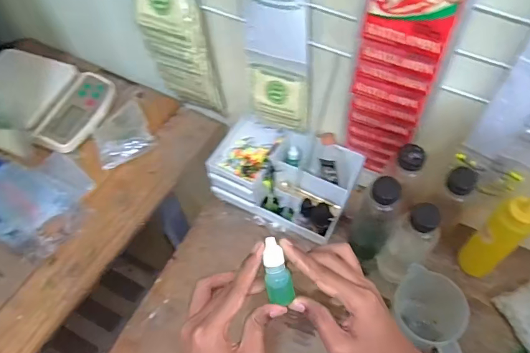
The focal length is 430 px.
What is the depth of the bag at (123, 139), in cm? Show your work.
Opposite edges: (96, 148), (147, 121)
Physical span ≈ 9.7 cm
Span in pixels = √((147 - 96)² + (148 - 121)²) = 58 px
Depth = focal length · physical span / span in pixels = 430 · 9.7 / 58 = 71.9 cm
